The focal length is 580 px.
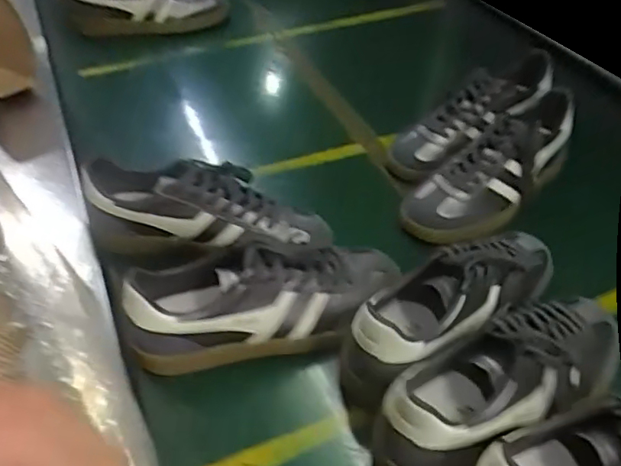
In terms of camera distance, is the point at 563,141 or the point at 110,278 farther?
the point at 563,141

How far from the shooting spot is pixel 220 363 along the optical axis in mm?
540

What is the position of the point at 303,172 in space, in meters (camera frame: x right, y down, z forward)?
(-0.009, -0.079, 0.751)

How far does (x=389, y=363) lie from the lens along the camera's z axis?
0.48m

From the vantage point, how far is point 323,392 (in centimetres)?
71.7

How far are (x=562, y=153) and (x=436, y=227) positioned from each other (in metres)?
0.21

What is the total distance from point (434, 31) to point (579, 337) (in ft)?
2.75

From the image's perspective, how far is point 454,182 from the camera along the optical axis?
0.65 m

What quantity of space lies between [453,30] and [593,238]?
2.355 ft

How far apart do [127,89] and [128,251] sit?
370mm

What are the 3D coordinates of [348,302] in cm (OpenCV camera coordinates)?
(3.8, 6.9, 57.5)

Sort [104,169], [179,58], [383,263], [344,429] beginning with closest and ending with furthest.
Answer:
[344,429] → [383,263] → [104,169] → [179,58]

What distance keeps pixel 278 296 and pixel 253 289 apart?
0.03 m

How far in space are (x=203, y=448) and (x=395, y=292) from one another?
21.6 cm

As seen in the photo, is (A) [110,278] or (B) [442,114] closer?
(A) [110,278]

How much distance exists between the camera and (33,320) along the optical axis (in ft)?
1.24

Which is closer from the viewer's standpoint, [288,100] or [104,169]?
[104,169]

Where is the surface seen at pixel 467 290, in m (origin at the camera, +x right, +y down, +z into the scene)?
(0.136, 0.050, 0.501)

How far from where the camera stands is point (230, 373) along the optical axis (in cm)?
54.8

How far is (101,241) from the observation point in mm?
666

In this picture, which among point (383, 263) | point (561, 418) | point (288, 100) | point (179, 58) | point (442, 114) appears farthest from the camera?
point (288, 100)

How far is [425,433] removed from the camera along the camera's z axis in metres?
0.42

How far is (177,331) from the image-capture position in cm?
50.9
